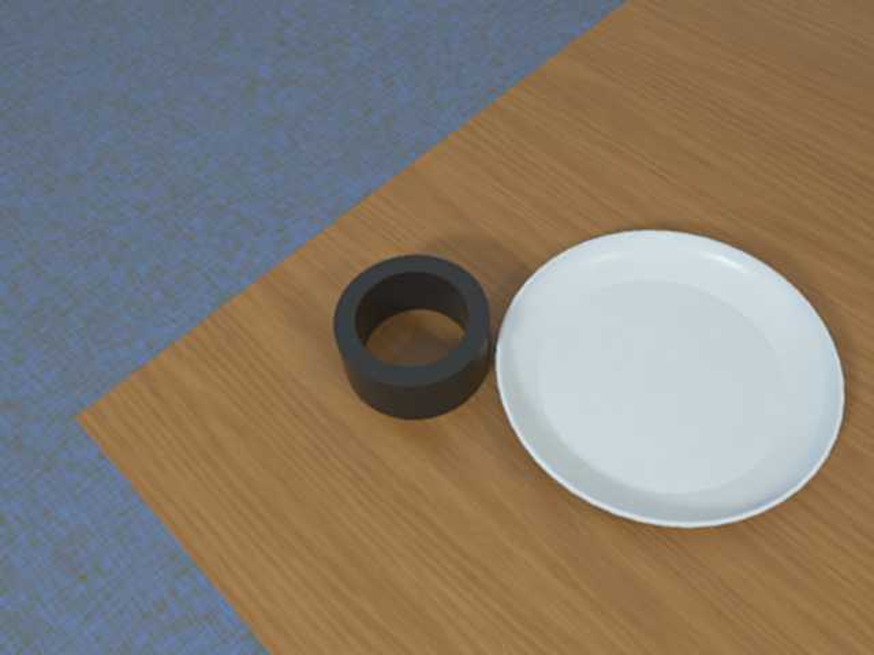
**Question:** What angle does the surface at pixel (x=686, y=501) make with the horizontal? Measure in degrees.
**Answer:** 25

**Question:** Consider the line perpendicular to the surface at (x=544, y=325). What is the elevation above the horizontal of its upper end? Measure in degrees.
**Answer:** 67

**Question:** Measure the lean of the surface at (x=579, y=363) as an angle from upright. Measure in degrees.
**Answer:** 90

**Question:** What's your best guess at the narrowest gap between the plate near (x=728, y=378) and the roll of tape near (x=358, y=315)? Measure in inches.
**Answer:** 0.2

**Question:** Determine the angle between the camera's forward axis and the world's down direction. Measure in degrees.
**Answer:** 33

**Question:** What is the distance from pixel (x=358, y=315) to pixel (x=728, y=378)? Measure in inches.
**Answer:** 10.1

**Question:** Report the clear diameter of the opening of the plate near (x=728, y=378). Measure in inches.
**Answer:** 8.6

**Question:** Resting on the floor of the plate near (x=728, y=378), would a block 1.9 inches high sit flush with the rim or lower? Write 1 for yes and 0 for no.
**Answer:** 0

